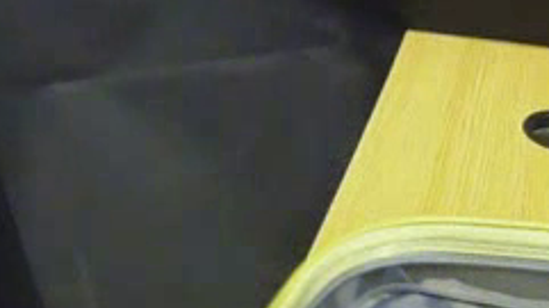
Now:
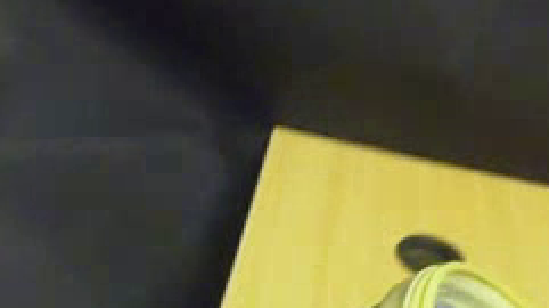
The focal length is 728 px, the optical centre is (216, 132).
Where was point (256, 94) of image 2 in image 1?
[387, 2]
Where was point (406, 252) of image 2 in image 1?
[535, 129]
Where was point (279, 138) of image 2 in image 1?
[410, 39]
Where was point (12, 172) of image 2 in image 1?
[168, 94]
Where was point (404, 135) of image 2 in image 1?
[532, 26]
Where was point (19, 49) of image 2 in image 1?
out of view
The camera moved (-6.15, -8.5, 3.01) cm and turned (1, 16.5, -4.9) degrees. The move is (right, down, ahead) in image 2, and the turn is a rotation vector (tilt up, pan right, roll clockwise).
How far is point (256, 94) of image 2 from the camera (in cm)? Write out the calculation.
Match in image 1: (387, 2)
Lens distortion: too large to triangulate
Depth ≈ 66.0 cm
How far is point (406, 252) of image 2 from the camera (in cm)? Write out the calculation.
Match in image 1: (535, 129)
Lens distortion: too large to triangulate
Depth ≈ 55.5 cm
